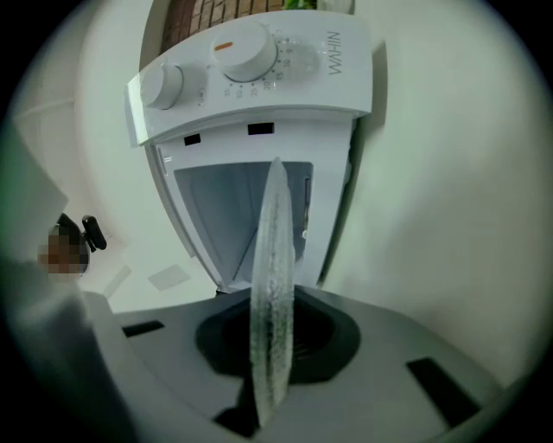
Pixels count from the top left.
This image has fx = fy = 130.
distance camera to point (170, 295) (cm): 58.8
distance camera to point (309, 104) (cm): 6.3
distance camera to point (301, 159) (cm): 11.1
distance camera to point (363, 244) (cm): 11.1
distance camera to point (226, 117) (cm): 8.0
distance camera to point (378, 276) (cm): 8.3
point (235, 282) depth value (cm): 30.3
